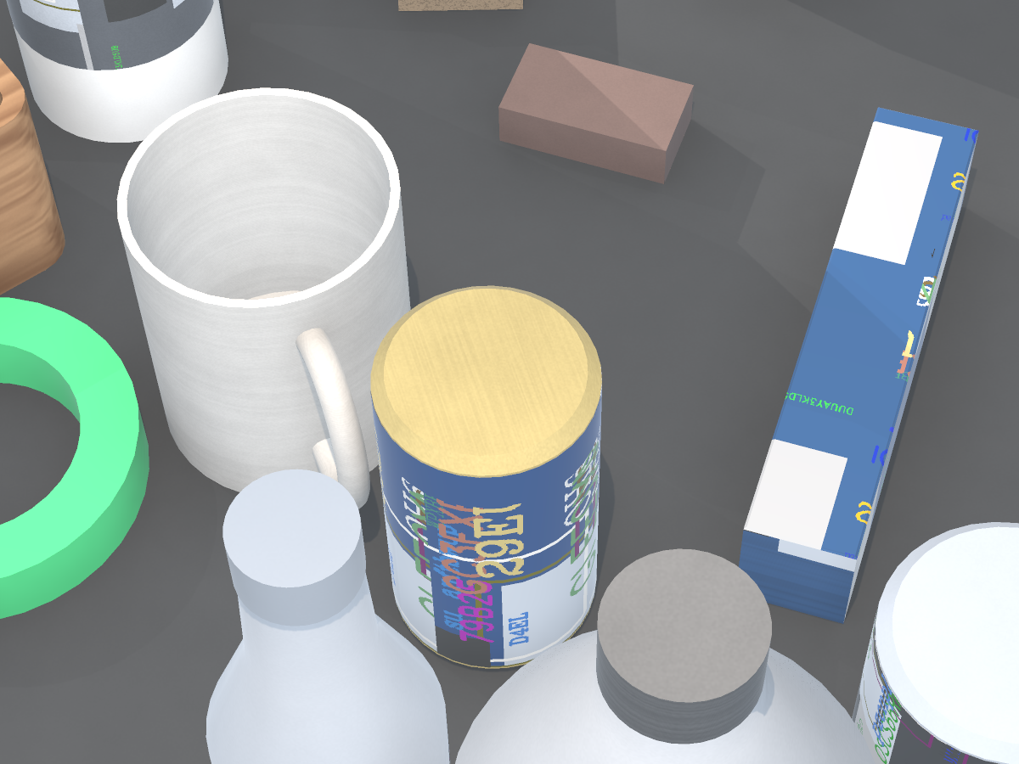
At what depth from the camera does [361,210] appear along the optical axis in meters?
0.776

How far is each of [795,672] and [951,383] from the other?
0.365 metres

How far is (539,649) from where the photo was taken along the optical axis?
0.740m

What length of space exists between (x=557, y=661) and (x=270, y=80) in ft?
1.567

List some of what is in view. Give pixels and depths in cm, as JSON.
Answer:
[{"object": "can", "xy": [489, 472], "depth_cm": 64.9}, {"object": "mug", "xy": [259, 235], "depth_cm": 80.2}]

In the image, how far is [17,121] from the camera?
30.79 inches

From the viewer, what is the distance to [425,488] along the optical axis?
664mm

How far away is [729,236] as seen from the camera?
84.6 centimetres

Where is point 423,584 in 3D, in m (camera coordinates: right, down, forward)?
(-0.026, 0.062, 0.714)

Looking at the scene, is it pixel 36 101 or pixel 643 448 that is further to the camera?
pixel 36 101

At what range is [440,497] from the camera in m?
0.664

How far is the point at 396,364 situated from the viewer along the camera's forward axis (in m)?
0.667

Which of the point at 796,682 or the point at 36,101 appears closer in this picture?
the point at 796,682

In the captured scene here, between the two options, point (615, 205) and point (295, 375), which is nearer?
point (295, 375)

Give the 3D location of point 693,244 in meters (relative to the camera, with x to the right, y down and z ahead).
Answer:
(0.066, -0.050, 0.844)

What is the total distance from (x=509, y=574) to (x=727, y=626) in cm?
29.5

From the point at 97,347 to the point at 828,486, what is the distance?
250mm

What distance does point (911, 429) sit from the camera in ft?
2.615
